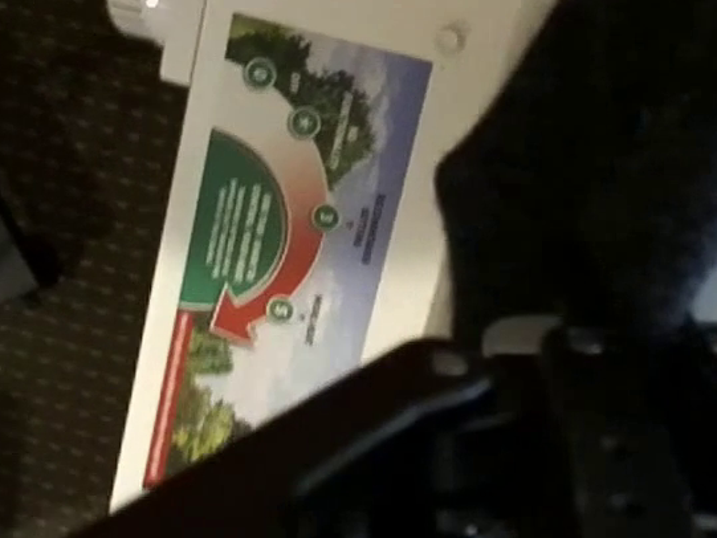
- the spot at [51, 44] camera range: 102 cm.
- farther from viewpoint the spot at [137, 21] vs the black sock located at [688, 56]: The spot at [137, 21].
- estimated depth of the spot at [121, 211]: 106 cm.
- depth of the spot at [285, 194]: 37 cm.
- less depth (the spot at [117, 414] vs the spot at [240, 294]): The spot at [240, 294].
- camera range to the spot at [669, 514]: 9 cm.
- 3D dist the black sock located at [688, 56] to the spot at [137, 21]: 29 cm.
